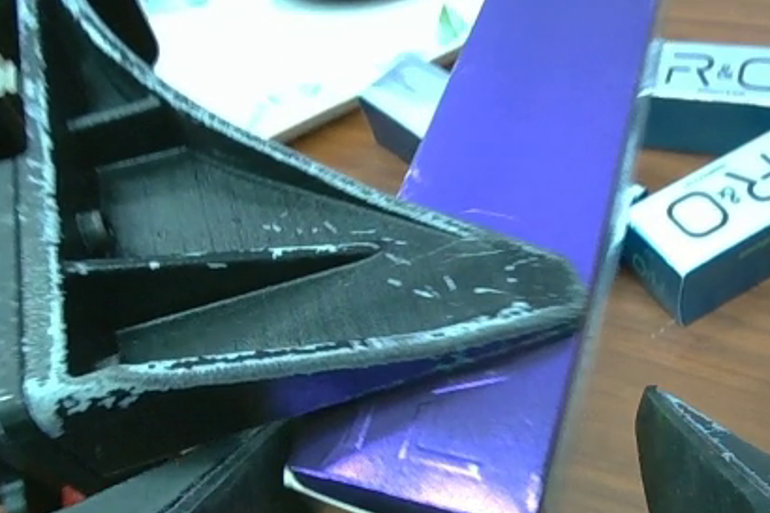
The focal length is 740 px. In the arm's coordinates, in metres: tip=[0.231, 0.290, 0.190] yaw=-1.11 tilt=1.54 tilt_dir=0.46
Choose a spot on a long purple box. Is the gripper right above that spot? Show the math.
Long purple box: at (429, 478)
Spot straight below the gripper: (472, 408)
Error right in the picture ~ -0.001 m
Error up in the picture ~ -0.029 m
Picture right, in the arm's axes = (cos(yaw), sin(yaw)) = (cos(-1.11), sin(-1.11)) = (0.445, -0.896)
Picture up, in the arm's axes = (-sin(yaw), cos(yaw)) = (0.896, 0.445)
Move = error right * picture right + error up * picture up = -0.001 * (0.445, -0.896) + (-0.029) * (0.896, 0.445) = (-0.026, -0.012) m
Target = tip + move = (0.231, 0.290) + (-0.026, -0.012) = (0.205, 0.278) m
Distance to move = sqrt((-0.026)**2 + (-0.012)**2) = 0.029 m
Lined up (within 0.02 m)? 0.029 >= 0.02, so no
